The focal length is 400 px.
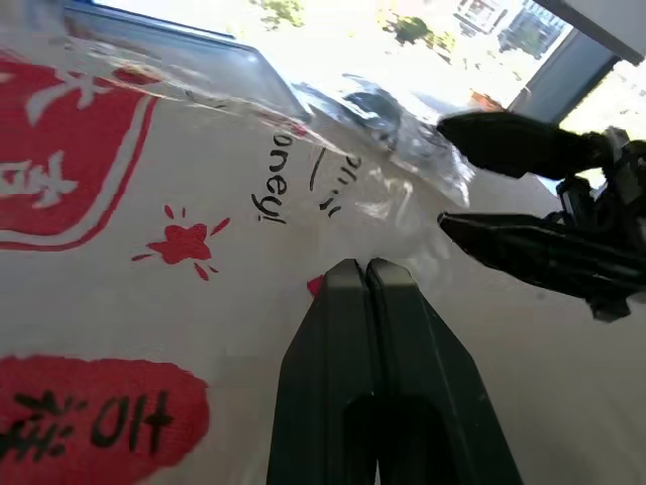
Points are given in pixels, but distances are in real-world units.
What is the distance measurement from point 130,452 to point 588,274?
0.164 m

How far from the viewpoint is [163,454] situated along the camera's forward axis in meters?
0.082

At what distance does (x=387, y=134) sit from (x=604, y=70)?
781 mm

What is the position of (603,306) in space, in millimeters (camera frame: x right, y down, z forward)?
(117, 26, 161)

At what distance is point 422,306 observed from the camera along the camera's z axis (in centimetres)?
7.2

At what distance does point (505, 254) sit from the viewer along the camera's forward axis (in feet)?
0.512

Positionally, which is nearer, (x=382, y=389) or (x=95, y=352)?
(x=382, y=389)

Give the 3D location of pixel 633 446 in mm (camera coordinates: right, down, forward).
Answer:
(277, 180, 344)

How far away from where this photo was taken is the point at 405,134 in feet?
1.799

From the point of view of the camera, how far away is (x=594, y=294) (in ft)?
0.518

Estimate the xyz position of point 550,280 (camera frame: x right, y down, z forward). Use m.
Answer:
(0.093, 0.015, 0.158)

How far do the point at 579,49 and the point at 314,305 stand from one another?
1227mm

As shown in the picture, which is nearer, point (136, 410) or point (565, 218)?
point (136, 410)

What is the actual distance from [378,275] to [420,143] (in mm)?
506

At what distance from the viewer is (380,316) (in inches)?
2.80

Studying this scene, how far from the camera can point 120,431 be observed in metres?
0.080

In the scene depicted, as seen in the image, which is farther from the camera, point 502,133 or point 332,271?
point 502,133

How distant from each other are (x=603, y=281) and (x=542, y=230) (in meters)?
0.032

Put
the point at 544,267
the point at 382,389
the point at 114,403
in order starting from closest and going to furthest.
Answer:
1. the point at 382,389
2. the point at 114,403
3. the point at 544,267

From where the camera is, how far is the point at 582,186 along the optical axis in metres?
0.195

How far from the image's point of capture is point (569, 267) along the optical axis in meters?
0.153

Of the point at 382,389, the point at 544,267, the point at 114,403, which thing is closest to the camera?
the point at 382,389
